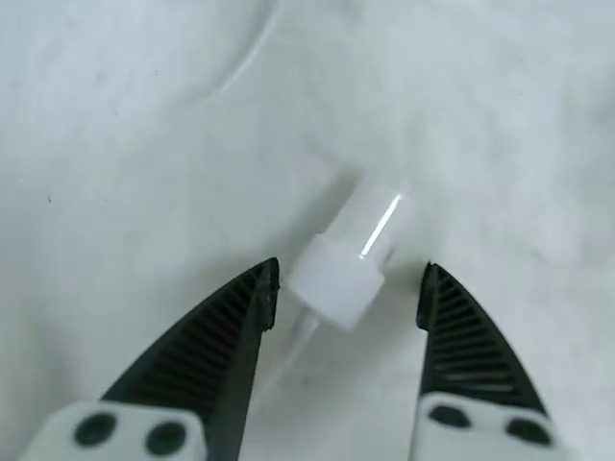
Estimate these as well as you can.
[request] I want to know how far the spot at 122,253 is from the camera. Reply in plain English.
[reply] Somewhere near 188 millimeters.
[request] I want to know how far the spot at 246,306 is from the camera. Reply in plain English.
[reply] Somewhere near 117 millimeters.
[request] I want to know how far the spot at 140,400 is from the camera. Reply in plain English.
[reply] Somewhere near 83 millimeters.
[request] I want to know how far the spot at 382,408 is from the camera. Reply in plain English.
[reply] Somewhere near 155 millimeters.
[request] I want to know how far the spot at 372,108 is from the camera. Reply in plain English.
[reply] Somewhere near 161 millimeters.
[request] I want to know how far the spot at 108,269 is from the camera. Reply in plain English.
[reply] Somewhere near 189 millimeters.
